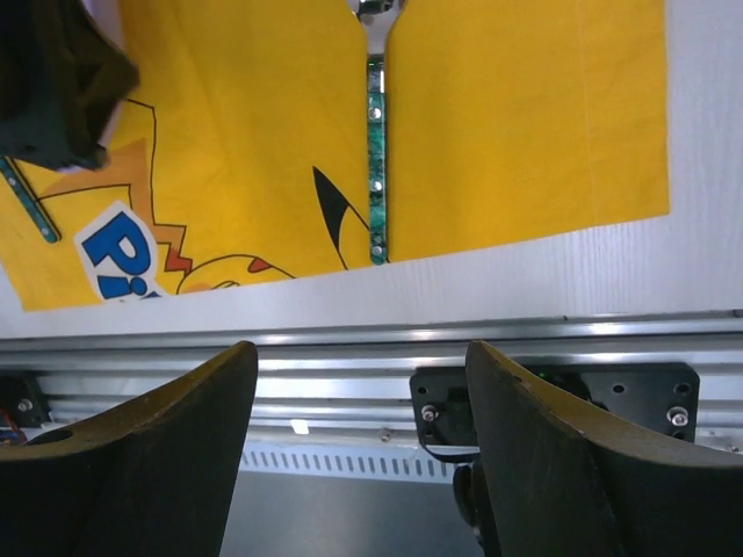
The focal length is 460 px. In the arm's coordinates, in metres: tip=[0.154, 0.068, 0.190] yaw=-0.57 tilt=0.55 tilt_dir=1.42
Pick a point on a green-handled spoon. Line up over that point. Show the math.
Green-handled spoon: pixel (375, 151)
Spot straight below the gripper: (429, 218)
Gap right in the picture ≈ -0.037 m
Gap up in the picture ≈ 0.044 m
Picture right, in the arm's axes = (cos(yaw), sin(yaw)) = (cos(-0.57), sin(-0.57)) = (0.842, -0.540)
Picture up, in the arm's axes = (-sin(yaw), cos(yaw)) = (0.540, 0.842)
Move = gap right × picture right + gap up × picture up = -0.037 × (0.842, -0.540) + 0.044 × (0.540, 0.842) = (-0.007, 0.057) m
Goal = tip + move = (0.154, 0.068) + (-0.007, 0.057) = (0.147, 0.125) m
Distance to move = √((-0.007)² + 0.057²) = 0.057 m
Already lined up (within 0.02 m)? 0.057 ≥ 0.02, so no
